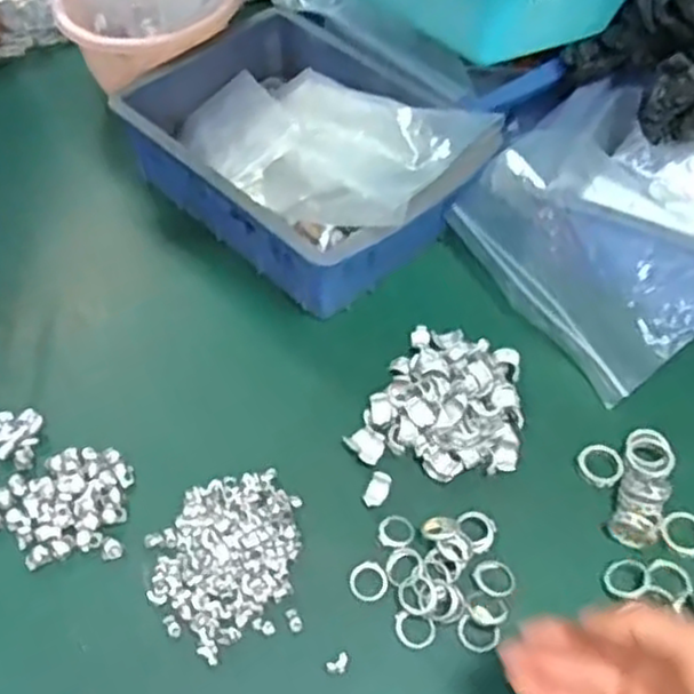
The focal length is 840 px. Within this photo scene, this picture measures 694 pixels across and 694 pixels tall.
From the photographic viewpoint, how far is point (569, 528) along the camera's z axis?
492 millimetres

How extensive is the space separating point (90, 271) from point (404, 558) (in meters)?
0.307

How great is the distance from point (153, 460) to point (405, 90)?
0.338 metres

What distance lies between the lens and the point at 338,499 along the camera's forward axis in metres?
0.497

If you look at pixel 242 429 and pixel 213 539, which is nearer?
pixel 213 539

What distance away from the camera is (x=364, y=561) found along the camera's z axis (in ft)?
1.555

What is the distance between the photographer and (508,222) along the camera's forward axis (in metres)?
0.585

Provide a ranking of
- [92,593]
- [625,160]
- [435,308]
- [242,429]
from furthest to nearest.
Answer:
[625,160] → [435,308] → [242,429] → [92,593]

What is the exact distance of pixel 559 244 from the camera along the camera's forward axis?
549 mm

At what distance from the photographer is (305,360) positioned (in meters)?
0.562

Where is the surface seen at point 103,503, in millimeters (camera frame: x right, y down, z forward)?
(-145, 93, 486)

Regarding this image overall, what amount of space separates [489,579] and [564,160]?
0.957 feet

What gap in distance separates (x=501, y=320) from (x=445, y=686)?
0.247 meters

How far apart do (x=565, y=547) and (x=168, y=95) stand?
465mm

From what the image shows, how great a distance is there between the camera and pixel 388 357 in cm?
56.1

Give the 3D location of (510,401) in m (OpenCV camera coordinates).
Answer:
(0.099, 0.034, 0.524)

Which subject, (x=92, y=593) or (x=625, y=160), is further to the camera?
(x=625, y=160)

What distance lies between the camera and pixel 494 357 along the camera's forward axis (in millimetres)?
538

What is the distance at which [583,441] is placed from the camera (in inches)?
20.65

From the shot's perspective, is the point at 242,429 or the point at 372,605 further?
the point at 242,429

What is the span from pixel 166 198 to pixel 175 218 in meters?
0.021

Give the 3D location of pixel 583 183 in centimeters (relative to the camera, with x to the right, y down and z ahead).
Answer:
(16.0, -11.1, 59.2)

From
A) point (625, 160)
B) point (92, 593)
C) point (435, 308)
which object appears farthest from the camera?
point (625, 160)
